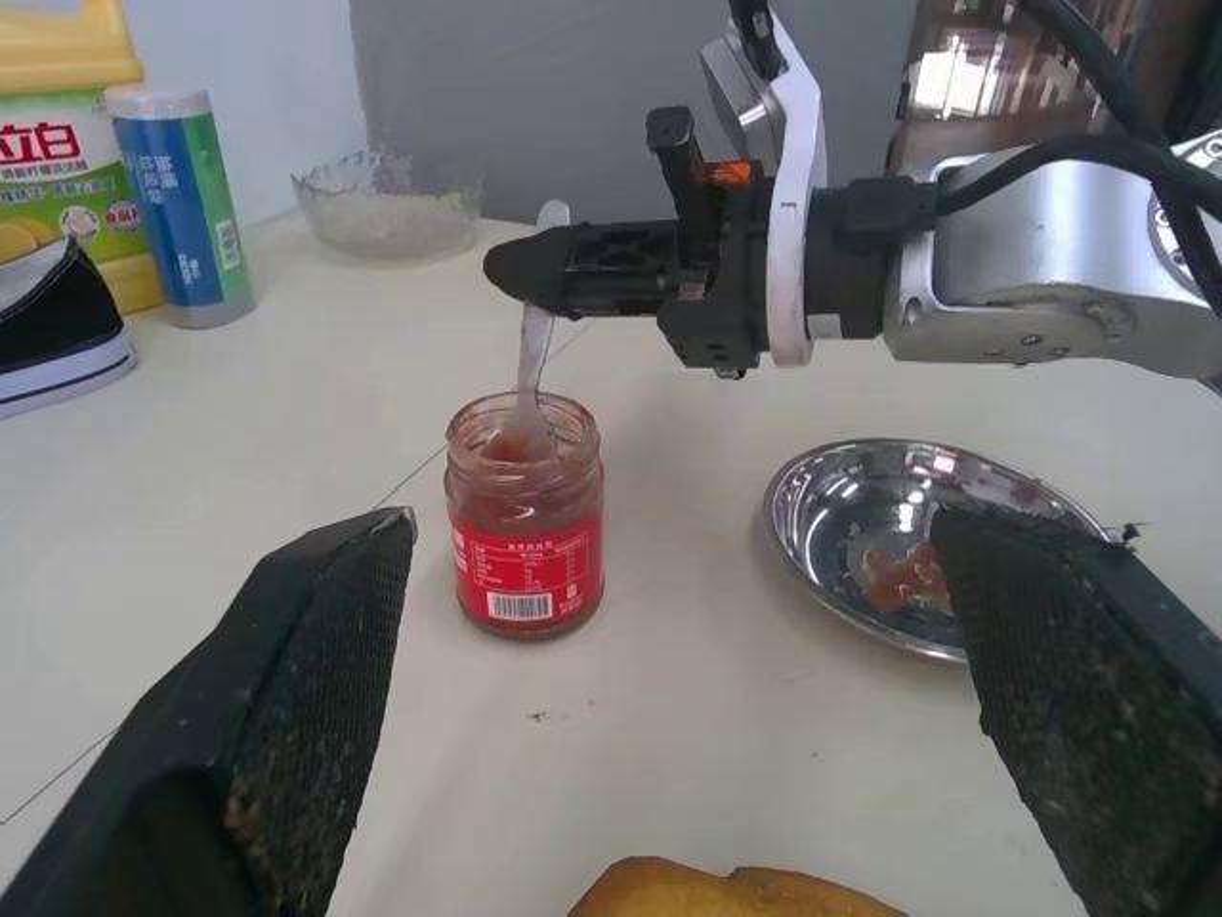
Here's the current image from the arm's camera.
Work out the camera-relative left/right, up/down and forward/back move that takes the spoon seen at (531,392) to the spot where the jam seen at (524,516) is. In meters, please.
left: 0.000, down: 0.042, back: 0.021
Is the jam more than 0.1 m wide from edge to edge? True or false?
False.
